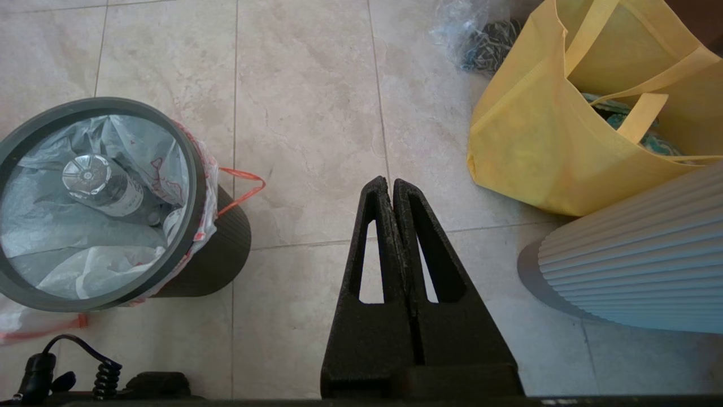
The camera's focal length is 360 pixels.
Range to the full bag located at (x=101, y=237)? (Unit: millimeters) Digits only.
=> 492
Range to the bin located at (x=225, y=255)? (Unit: millimeters) Digits only.
=> 568
Range to the tote located at (x=536, y=147)? (Unit: millimeters) Digits only.
=> 547
Range to the spot at pixel (x=513, y=26)? (Unit: millimeters) Digits only.
=> 704
Range to the spot at pixel (x=21, y=117)? (Unit: millimeters) Digits only.
=> 763
Range to the spot at pixel (x=458, y=67)? (Unit: millimeters) Digits only.
=> 768
Which one is more in the foreground, the spot at pixel (x=350, y=65) or the spot at pixel (x=260, y=326)?
=> spot at pixel (x=260, y=326)
Estimate depth: the spot at pixel (x=429, y=61). (Unit: millimeters) Digits only.
=> 778
